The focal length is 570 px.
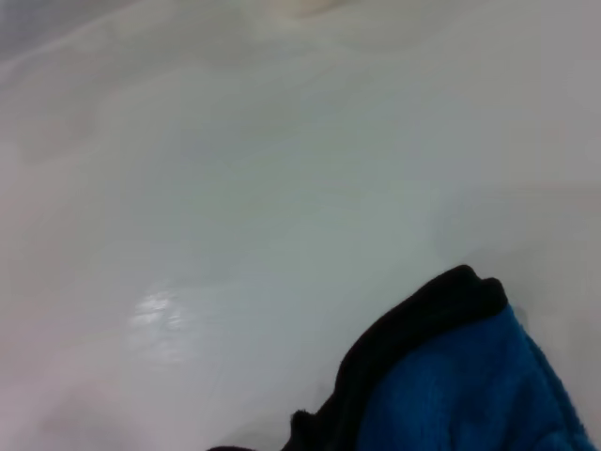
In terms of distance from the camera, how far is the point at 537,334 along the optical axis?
7.39 inches

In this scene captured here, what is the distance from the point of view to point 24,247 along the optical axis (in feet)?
0.912

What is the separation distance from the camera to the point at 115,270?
0.254 metres

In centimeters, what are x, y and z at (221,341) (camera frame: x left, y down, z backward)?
(3.3, 4.4, -21.8)

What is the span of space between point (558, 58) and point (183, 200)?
18.0 cm

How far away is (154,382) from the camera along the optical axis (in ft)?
0.708

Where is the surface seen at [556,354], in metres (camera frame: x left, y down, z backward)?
(-0.079, 0.041, -0.183)

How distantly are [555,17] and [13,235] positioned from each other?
0.921ft

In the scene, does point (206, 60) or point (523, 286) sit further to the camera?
point (206, 60)

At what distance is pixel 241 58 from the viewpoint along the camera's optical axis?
1.028 feet

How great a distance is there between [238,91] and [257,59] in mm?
24

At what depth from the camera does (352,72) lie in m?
0.283

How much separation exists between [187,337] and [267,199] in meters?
0.069

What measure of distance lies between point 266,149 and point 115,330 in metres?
0.104

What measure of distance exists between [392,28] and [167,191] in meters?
0.141

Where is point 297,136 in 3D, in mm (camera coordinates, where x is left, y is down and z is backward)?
(5, -43, -268)

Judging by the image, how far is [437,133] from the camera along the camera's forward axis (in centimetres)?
24.7

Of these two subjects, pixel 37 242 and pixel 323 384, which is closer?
pixel 323 384

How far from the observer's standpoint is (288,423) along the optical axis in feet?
0.633

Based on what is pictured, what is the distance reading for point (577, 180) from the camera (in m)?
0.216

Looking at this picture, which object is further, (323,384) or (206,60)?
(206,60)
